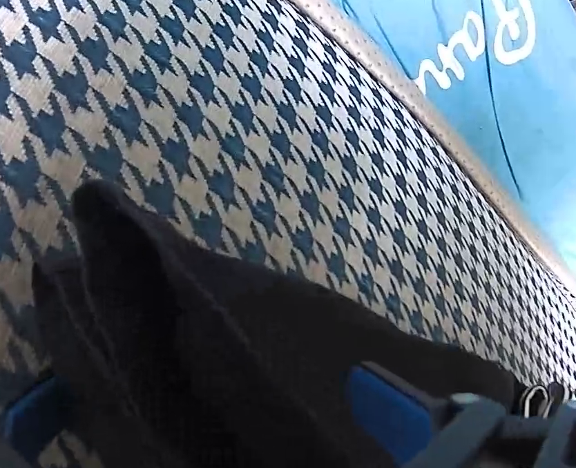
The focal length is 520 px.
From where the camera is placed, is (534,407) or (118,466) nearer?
(118,466)

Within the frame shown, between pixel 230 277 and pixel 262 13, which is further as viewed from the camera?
pixel 262 13

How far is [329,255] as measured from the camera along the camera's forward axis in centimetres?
24.7

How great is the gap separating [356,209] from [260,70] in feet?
0.290

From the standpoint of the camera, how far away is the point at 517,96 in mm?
415

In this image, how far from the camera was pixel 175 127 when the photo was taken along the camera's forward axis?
0.202 metres

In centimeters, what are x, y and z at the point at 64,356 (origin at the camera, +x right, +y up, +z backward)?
(-6.3, -3.5, -13.4)

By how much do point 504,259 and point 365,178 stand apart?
205 mm

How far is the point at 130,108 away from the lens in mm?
189

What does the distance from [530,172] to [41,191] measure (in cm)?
46.1

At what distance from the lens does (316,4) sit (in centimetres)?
32.1

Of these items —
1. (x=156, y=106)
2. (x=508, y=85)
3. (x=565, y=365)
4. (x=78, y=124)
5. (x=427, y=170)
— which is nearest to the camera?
(x=78, y=124)

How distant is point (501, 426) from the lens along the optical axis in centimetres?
8.5

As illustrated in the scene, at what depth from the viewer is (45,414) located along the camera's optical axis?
0.116 m

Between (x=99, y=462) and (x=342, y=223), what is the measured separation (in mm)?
168

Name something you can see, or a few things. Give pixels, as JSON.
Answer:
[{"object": "black garment", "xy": [242, 362]}]

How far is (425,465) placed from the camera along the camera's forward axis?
0.235ft

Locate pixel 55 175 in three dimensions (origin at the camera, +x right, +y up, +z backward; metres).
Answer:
(-0.077, 0.020, -0.159)
